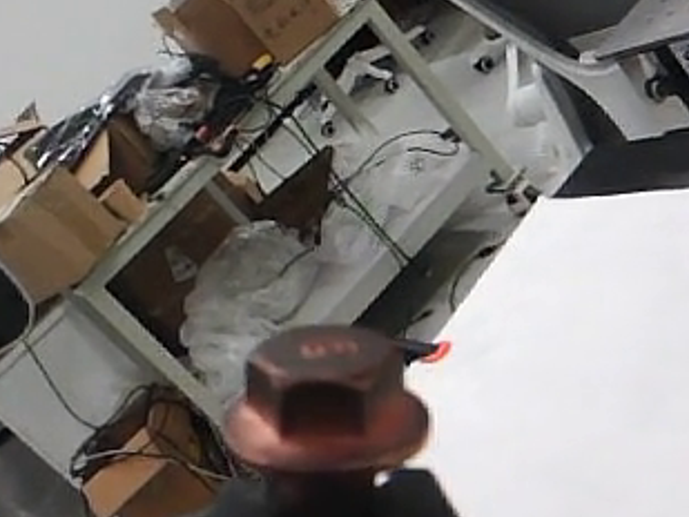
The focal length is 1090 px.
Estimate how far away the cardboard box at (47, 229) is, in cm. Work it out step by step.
Actual size ≈ 22.6 cm
Endpoints: (18, 197), (86, 271)
Apparent size = √((86 − 18)² + (271 − 197)²) = 100 px
Depth = focal length × actual size / apparent size = 1090 × 22.6 / 100 = 246.3 cm
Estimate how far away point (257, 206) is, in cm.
292.6
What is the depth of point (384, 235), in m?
2.885
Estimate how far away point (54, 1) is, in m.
4.046
